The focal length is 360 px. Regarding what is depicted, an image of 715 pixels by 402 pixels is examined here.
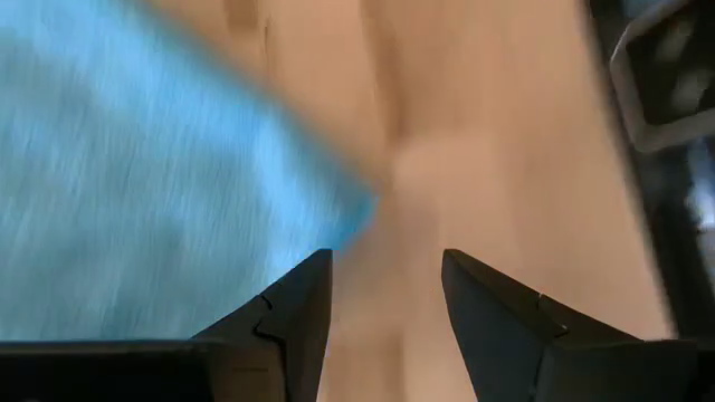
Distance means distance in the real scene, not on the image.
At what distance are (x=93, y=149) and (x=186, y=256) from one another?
0.183 ft

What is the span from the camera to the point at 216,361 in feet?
0.117

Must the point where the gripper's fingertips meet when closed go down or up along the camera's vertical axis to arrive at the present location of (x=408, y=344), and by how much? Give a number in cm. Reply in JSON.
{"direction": "down", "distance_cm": 3.1}

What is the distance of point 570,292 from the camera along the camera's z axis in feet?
0.440

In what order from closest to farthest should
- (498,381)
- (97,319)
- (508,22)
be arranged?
(498,381) → (97,319) → (508,22)

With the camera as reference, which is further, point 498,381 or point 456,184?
point 456,184

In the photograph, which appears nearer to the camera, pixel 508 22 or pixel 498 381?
pixel 498 381

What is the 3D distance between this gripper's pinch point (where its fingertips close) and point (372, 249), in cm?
2.6

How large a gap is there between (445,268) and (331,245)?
0.047 metres

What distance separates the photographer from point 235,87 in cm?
14.3

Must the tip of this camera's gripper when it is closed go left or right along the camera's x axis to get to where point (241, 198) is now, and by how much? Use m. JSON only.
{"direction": "left", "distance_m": 0.055}

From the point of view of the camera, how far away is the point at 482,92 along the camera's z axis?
14.6cm

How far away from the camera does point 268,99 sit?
14.2cm

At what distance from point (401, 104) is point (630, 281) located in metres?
0.111

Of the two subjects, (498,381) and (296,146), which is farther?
(296,146)

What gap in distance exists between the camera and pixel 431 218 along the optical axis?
13.7 centimetres

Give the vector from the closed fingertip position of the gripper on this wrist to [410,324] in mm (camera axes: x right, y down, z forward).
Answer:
(8, 24, 21)

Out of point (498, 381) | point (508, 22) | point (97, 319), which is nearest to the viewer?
point (498, 381)

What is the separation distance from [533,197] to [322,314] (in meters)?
0.097

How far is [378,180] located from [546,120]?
2.87 inches

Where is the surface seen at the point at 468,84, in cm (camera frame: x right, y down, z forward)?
(4.4, -4.9, 14.6)

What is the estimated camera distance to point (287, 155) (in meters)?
0.139

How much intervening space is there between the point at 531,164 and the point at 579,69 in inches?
1.86

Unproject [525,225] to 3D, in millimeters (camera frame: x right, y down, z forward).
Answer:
(63, 8, 138)

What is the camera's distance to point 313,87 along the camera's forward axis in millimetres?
144

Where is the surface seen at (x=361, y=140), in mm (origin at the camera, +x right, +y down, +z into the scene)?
(0, -25, 141)

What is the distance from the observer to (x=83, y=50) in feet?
0.470
